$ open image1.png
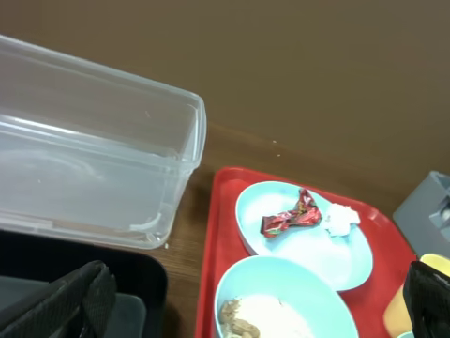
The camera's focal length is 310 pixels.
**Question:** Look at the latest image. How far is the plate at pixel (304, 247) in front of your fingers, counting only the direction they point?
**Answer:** The remaining forward travel before the fingers are even with the plate at pixel (304, 247) is 22.7 centimetres.

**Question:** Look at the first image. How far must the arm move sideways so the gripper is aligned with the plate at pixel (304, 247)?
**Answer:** Compared with the fingertips, the plate at pixel (304, 247) sits off to the side by 5.7 centimetres to the right.

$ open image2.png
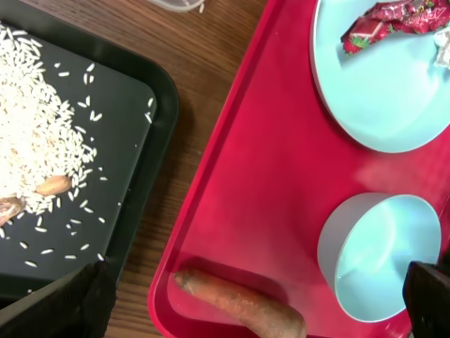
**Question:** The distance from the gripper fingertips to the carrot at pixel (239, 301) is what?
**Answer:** Right now, the carrot at pixel (239, 301) is 16.1 centimetres from the gripper tips.

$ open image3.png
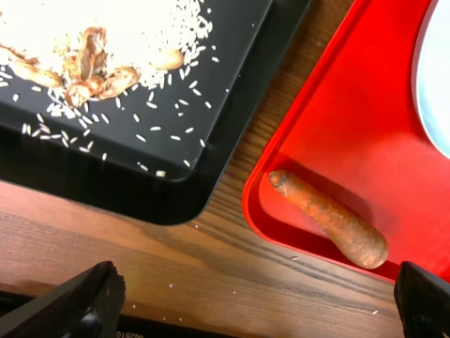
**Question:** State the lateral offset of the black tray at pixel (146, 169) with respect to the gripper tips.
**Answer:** With respect to the gripper tips, the lateral displacement of the black tray at pixel (146, 169) is 8.0 centimetres to the left.

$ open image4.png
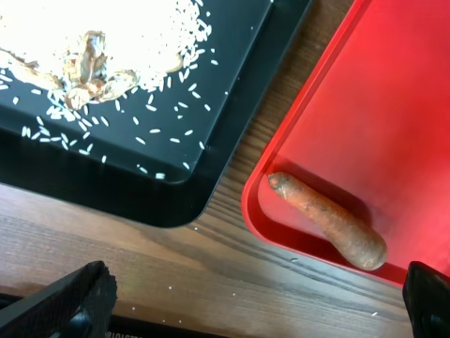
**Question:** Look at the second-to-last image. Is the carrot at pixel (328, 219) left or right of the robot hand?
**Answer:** Relative to the end effector, the carrot at pixel (328, 219) falls on the right.

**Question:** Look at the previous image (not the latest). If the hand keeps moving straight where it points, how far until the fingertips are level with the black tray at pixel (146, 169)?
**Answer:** Ignoring sideways offset, the black tray at pixel (146, 169) is ahead of the fingertips along the gripper's axis by 12.4 centimetres.

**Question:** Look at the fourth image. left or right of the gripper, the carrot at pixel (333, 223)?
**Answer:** Compared with the jaws, the carrot at pixel (333, 223) is off to the right.

